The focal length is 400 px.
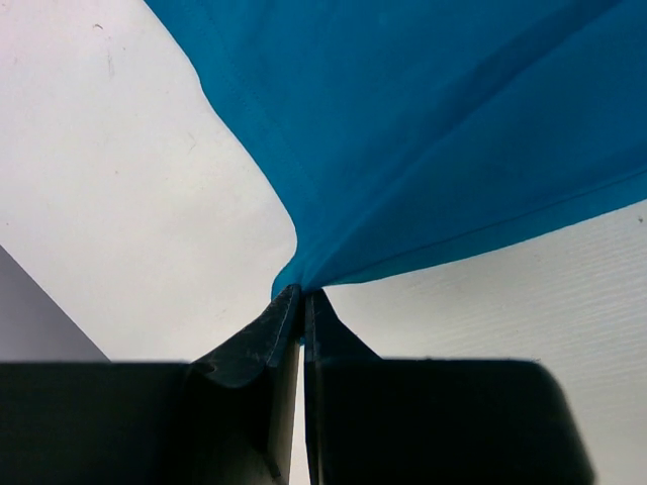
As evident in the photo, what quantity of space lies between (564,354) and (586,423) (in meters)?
0.048

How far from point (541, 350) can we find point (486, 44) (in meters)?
0.143

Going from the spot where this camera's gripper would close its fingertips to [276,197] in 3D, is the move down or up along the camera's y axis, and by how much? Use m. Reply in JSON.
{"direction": "up", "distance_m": 0.043}

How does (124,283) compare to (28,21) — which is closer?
(28,21)

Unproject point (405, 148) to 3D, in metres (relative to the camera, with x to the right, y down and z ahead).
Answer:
(0.036, -0.042, 0.163)

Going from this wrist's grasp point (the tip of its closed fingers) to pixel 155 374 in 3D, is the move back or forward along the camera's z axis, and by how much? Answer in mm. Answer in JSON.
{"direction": "back", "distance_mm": 116}

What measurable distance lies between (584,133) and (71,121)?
0.247 m

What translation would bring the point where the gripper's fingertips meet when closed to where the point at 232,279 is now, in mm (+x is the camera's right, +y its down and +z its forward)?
(-46, 1, 85)

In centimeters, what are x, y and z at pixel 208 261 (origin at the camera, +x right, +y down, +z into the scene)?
(-6.5, 0.7, 23.3)

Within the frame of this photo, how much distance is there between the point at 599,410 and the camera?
19.8cm

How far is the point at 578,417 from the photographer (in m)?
0.204

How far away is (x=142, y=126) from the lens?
20.4cm

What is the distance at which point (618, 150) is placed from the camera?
140 mm

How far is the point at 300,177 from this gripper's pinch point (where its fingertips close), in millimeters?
63

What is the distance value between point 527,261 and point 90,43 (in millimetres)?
230

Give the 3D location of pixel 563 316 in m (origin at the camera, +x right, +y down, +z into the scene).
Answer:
(0.113, 0.031, 0.181)

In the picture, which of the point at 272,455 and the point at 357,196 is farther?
the point at 357,196

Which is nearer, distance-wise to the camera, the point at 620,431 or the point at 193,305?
the point at 620,431

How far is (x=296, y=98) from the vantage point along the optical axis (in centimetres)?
17.1

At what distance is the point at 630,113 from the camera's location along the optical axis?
0.133 m

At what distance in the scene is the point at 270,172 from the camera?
0.193 metres

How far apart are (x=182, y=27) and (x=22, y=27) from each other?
0.095 meters

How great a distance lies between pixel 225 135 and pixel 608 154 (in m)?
0.160

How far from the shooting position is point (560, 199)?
155 mm

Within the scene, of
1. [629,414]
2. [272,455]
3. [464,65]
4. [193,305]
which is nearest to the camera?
[272,455]

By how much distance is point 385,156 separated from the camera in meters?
0.168

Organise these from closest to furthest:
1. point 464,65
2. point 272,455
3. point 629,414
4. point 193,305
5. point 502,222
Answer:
point 272,455 < point 464,65 < point 502,222 < point 629,414 < point 193,305
